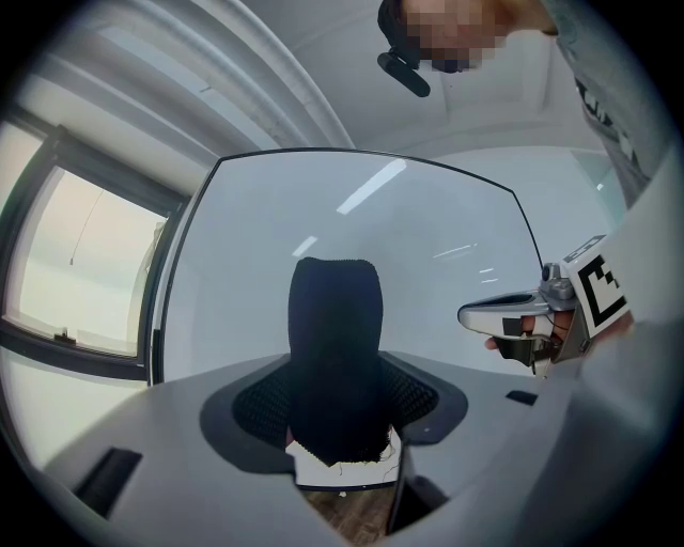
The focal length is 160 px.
which of the eraser seen at x=335, y=321 and the spot at pixel x=269, y=258 does the camera see from farther away -> The spot at pixel x=269, y=258.
For this image, determine the depth of the spot at pixel x=410, y=346. -> About 30 cm.
Is the whiteboard seen at x=428, y=246 less than 53 cm away from where the picture was taken? -> Yes.
What's the depth to the spot at pixel x=354, y=402? -> About 8 cm.
Depth to the spot at pixel x=285, y=244, please. -> About 34 cm.
Please report the distance between the lens and the spot at pixel x=269, y=166. -> About 40 cm.
Give me the range from the camera to the spot at pixel x=195, y=224. -> About 34 cm.
